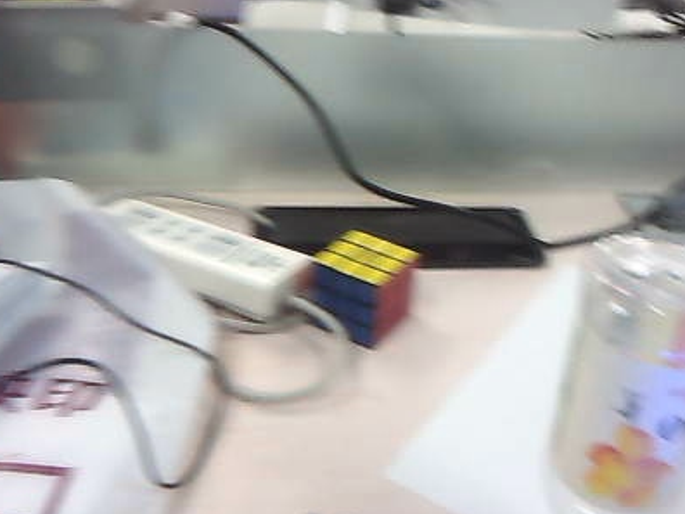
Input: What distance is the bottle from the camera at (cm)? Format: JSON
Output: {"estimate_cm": 30.8}
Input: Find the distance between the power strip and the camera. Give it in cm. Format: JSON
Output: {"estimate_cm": 60.0}
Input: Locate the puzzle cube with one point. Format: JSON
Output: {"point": [365, 284]}
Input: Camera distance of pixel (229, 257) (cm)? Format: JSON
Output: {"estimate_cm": 59.7}
